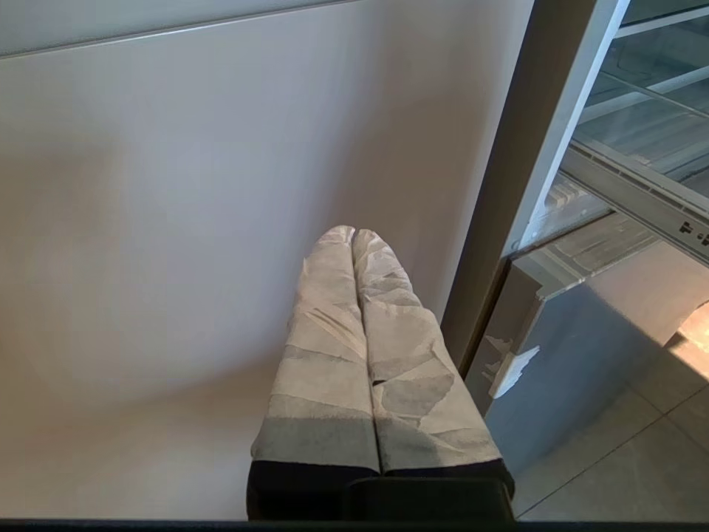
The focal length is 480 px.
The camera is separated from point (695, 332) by 64.8 inches.
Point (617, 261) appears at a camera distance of 23.1 inches.
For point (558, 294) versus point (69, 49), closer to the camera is point (69, 49).
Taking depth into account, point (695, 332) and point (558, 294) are 55.5 inches apart.
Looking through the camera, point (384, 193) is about 16.5 inches away.
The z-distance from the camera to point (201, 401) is 19.0 inches.
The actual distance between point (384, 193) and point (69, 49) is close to 10.1 inches.
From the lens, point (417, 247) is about 19.7 inches away.
